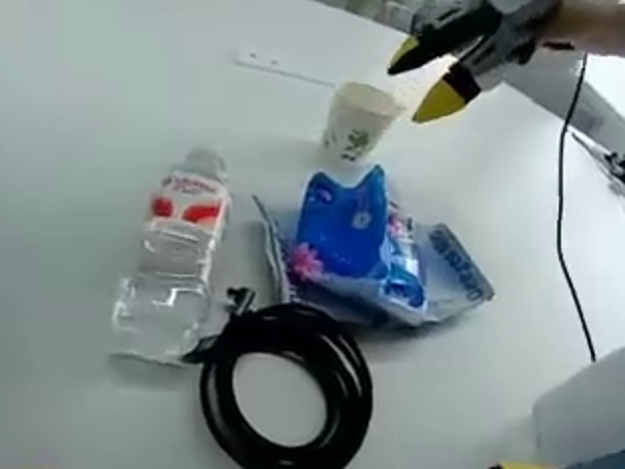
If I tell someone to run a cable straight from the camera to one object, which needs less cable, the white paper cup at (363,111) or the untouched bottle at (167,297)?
the untouched bottle
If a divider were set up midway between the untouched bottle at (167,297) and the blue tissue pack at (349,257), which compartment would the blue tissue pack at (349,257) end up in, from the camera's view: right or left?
right
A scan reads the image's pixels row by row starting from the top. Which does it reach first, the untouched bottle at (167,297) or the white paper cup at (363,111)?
the white paper cup
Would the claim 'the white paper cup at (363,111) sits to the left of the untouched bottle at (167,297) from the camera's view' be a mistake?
yes
